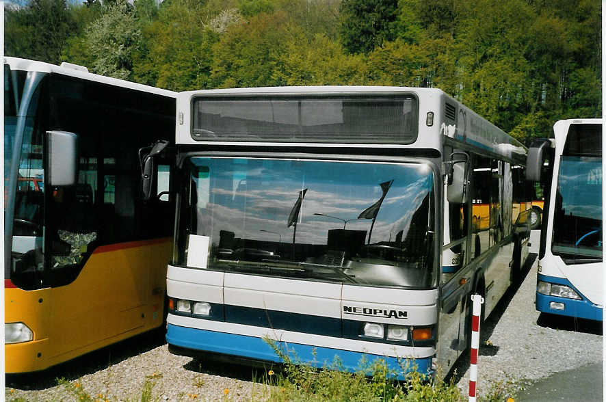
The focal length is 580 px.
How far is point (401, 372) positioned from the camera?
14.6ft

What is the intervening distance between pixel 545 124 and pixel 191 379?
35.0 meters

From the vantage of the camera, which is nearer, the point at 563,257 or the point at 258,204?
the point at 258,204

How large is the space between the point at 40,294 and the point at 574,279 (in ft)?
20.9

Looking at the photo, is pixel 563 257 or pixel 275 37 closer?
pixel 563 257

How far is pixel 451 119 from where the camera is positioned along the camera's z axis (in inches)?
198

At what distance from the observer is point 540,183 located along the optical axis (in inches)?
304

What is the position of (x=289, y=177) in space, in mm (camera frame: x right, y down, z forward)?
(-114, -202, 4926)

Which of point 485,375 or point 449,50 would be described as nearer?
point 485,375

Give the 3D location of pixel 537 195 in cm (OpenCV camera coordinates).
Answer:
(452, -11, 1109)

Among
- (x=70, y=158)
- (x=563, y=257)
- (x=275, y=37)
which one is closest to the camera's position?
(x=70, y=158)

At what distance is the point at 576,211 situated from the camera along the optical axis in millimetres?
7547

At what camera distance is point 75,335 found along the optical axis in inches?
214

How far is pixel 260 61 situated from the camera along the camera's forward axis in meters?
44.4

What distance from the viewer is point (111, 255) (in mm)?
5797

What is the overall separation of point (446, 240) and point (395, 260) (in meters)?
0.72

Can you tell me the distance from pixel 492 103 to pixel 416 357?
3491 centimetres

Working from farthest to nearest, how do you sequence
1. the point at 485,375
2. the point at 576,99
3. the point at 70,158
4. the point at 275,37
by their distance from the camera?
the point at 275,37, the point at 576,99, the point at 485,375, the point at 70,158

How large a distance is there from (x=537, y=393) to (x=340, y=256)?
266 centimetres

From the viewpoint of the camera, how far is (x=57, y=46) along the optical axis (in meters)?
44.5

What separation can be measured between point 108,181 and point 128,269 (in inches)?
37.8

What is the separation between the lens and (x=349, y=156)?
4.78m

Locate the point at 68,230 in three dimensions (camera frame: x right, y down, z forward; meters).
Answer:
(-2.14, 0.27, 5.25)
